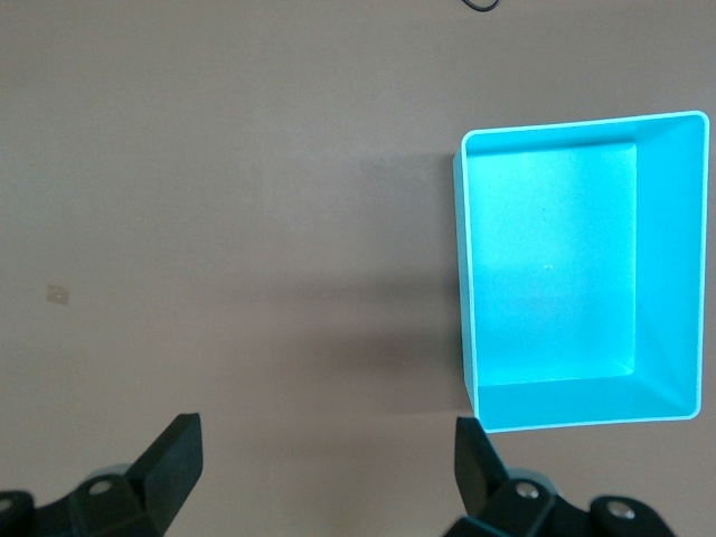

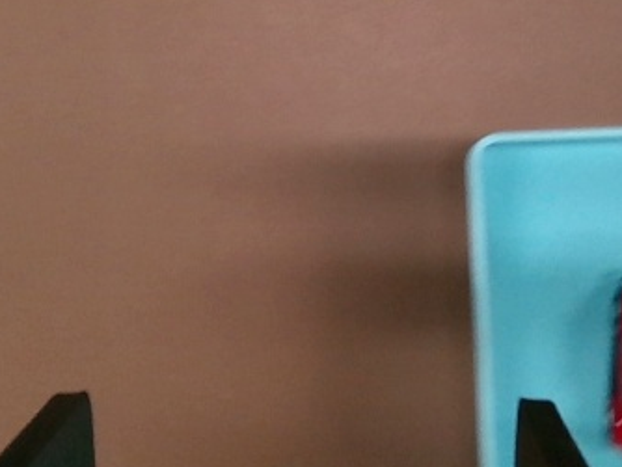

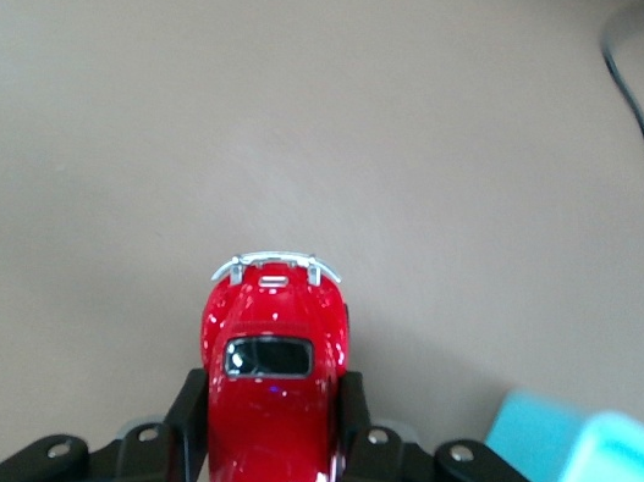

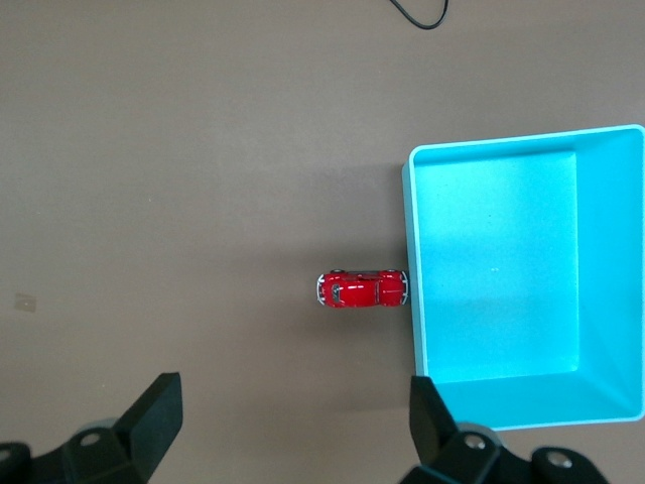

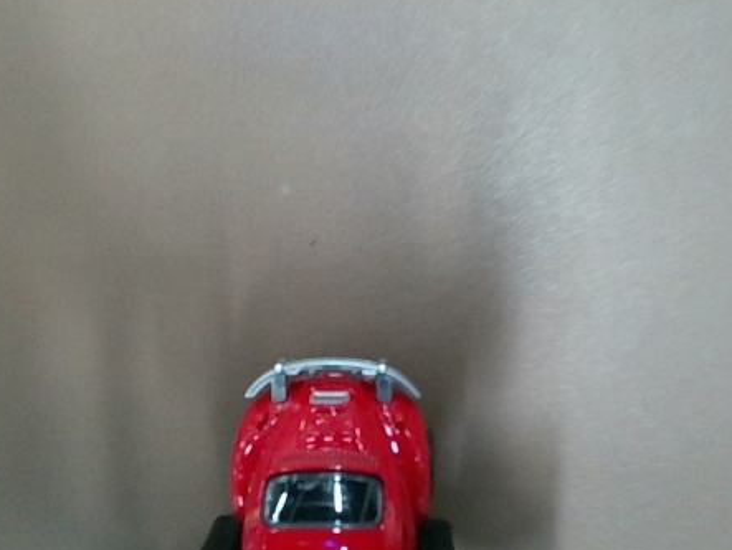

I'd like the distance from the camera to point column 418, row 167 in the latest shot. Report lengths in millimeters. roughly 159 mm
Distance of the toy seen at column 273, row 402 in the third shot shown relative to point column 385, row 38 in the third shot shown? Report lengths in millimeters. roughly 278 mm
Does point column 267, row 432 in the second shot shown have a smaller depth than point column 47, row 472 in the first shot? yes
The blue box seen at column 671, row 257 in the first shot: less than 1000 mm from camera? yes
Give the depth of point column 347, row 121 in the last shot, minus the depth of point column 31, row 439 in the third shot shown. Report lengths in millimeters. -137 mm
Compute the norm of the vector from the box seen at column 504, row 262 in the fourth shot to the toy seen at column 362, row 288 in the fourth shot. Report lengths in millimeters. roughly 198 mm
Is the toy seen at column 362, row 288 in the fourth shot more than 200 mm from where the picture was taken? yes
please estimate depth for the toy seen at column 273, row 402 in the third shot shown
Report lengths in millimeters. roughly 128 mm
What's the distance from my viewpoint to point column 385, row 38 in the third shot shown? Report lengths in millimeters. roughly 327 mm
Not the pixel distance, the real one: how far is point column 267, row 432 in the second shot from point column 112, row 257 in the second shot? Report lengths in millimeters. roughly 155 mm
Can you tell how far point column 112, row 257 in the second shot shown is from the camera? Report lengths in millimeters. roughly 493 mm
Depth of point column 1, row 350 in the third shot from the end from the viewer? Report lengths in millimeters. roughly 301 mm
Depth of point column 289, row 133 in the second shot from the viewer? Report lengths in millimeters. roughly 457 mm
